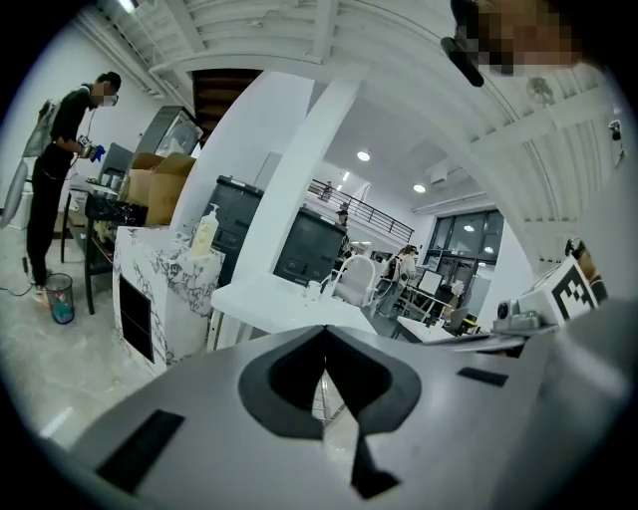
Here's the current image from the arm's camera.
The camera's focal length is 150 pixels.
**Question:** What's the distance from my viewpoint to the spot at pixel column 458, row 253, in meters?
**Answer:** 4.39

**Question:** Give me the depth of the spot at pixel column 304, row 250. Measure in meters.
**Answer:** 1.25

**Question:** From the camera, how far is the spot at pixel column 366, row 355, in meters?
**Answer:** 0.07

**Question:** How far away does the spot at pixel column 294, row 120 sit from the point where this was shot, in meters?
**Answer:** 1.71

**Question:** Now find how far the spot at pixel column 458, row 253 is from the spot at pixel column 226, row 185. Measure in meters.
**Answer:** 6.70

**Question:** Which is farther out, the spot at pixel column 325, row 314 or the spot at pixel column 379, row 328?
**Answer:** spot at pixel column 379, row 328

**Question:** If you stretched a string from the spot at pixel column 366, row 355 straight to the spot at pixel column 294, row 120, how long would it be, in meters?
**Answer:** 2.60

